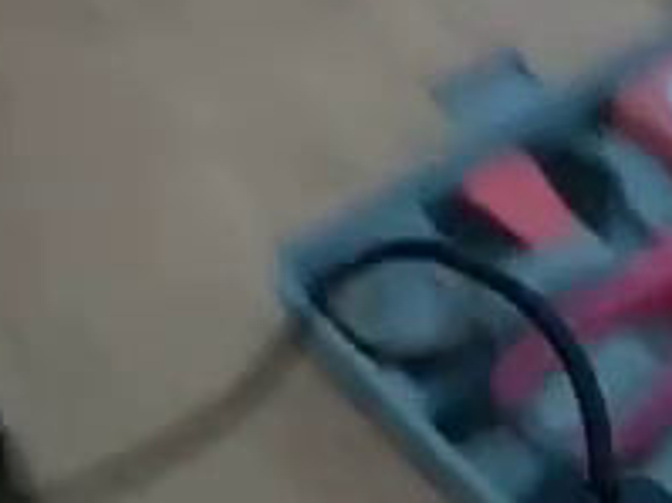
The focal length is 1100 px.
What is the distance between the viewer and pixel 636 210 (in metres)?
0.346

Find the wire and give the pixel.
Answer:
(592, 413)

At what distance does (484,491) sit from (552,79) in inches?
6.15

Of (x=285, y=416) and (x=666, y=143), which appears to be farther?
(x=666, y=143)

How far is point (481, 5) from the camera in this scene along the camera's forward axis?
16.96 inches

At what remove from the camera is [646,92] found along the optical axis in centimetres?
36.5

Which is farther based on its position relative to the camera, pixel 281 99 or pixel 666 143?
pixel 281 99

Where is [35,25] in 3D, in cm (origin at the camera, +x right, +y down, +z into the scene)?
(-10.2, -7.7, 40.5)

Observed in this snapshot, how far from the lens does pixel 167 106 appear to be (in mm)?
385

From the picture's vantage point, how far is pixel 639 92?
1.200 feet

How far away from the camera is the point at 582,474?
0.283 meters

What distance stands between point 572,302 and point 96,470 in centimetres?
14.0

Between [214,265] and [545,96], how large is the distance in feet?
0.399

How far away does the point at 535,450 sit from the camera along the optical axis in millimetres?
298

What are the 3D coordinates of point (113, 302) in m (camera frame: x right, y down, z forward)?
(-0.064, 0.016, 0.334)

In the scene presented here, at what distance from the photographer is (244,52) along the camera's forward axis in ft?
1.324

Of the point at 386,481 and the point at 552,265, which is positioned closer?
the point at 386,481

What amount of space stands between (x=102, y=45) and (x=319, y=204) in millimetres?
101
